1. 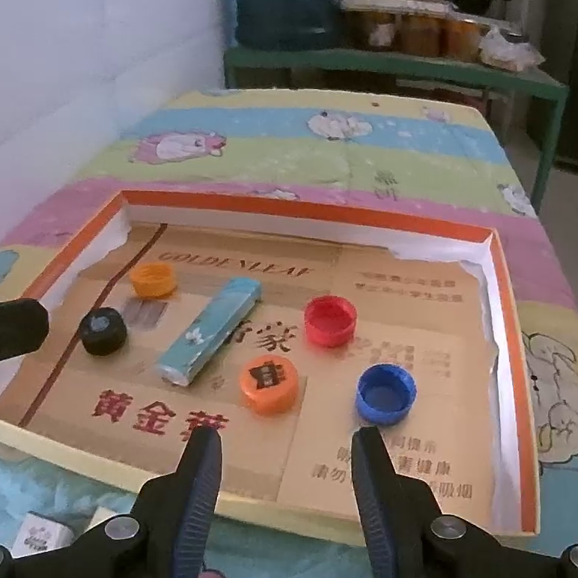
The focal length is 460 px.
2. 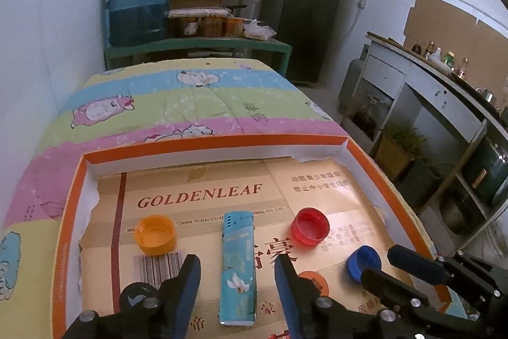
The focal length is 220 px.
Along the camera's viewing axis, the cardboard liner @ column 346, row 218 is 8 inches out.
